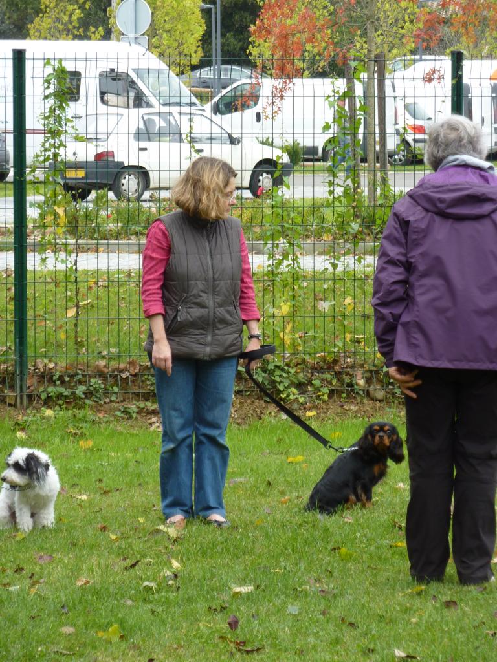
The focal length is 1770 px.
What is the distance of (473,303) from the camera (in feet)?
24.3

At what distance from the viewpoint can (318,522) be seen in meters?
10.5

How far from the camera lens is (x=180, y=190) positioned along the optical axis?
9.79 metres

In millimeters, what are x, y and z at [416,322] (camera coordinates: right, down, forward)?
(716, -35, 7570)

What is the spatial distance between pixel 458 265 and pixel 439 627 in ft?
4.95

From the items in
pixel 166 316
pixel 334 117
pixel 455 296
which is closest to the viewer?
pixel 455 296

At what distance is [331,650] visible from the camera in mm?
6953

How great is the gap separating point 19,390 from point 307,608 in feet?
25.8

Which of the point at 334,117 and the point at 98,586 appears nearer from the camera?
the point at 98,586

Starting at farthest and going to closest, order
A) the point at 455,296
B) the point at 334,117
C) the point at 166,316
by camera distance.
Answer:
the point at 334,117 > the point at 166,316 > the point at 455,296

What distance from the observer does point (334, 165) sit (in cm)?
1534

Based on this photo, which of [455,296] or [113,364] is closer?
[455,296]

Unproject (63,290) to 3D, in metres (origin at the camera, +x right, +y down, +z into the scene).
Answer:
(-1.73, -0.38, 16.56)

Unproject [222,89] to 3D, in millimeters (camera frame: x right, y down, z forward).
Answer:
(-287, -2643, 19406)

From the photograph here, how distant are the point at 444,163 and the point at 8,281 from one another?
1028 centimetres

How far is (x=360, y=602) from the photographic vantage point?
792cm

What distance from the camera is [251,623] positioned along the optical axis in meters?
7.46

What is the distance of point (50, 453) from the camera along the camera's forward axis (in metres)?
13.7

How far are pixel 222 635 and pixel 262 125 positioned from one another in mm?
8151

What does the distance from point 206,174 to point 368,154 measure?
6504 millimetres

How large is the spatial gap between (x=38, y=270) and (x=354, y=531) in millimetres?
7505

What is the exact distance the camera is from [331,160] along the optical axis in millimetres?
15336
